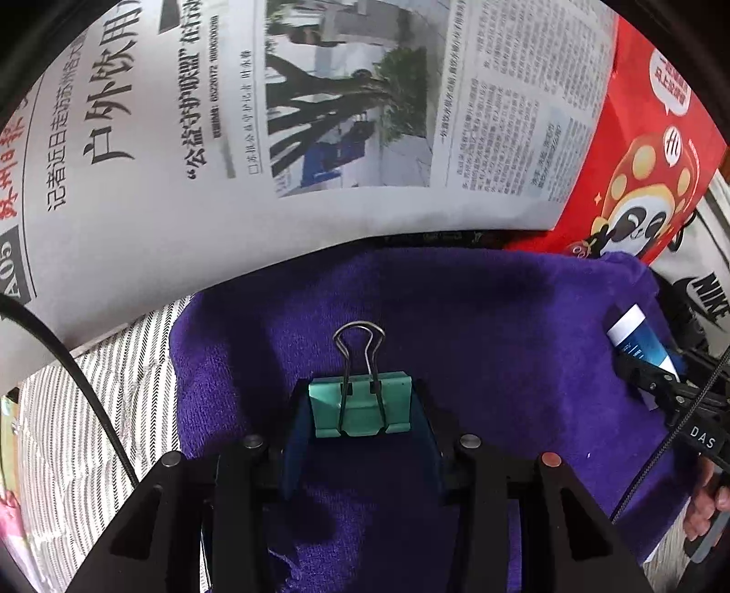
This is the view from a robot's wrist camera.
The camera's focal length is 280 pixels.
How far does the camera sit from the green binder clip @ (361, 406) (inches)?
4.3 in
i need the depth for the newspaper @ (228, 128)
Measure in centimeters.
6.4 cm
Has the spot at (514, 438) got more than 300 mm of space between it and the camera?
no
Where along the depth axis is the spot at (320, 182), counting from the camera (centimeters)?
8.7 cm
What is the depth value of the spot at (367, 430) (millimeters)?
110 mm
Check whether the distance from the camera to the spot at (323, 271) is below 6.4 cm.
no
